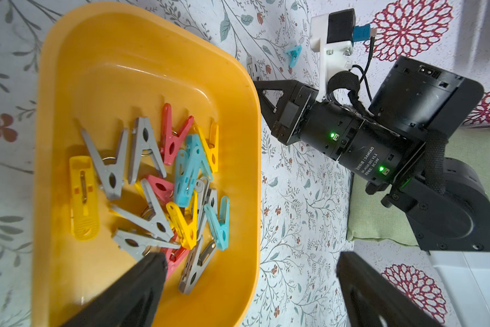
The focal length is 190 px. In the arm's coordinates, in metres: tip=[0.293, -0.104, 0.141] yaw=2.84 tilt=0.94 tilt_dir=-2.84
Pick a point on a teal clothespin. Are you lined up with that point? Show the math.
Teal clothespin: pixel (192, 162)
Going straight down, the gripper lands at: (161, 216)
Gap right in the image: about 0.033 m
Gap up in the image: about 0.043 m
Image right, in the arm's axes = (cos(yaw), sin(yaw)) = (cos(2.84), sin(2.84)) = (-0.955, 0.297)
Image up, in the arm's axes = (-sin(yaw), cos(yaw)) = (-0.297, -0.955)
Move = gap right * image right + gap up * image up = 0.033 * (-0.955, 0.297) + 0.043 * (-0.297, -0.955) = (-0.044, -0.031) m
Target = tip + move = (0.293, -0.104) + (-0.044, -0.031) = (0.249, -0.135) m
Length of the move = sqrt((-0.044)^2 + (-0.031)^2) = 0.054 m
Lined up (within 0.02 m)? 0.054 >= 0.02, so no
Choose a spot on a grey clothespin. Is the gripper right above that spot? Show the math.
Grey clothespin: pixel (110, 173)
Going straight down, the gripper lands at: (161, 216)
Gap right in the image: about -0.033 m
Gap up in the image: about 0.037 m
Image right, in the arm's axes = (cos(yaw), sin(yaw)) = (cos(2.84), sin(2.84)) = (-0.955, 0.297)
Image up, in the arm's axes = (-sin(yaw), cos(yaw)) = (-0.297, -0.955)
Move = gap right * image right + gap up * image up = -0.033 * (-0.955, 0.297) + 0.037 * (-0.297, -0.955) = (0.021, -0.045) m
Target = tip + move = (0.293, -0.104) + (0.021, -0.045) = (0.314, -0.149) m
Length of the move = sqrt(0.021^2 + (-0.045)^2) = 0.050 m
Lined up (within 0.02 m)? 0.050 >= 0.02, so no
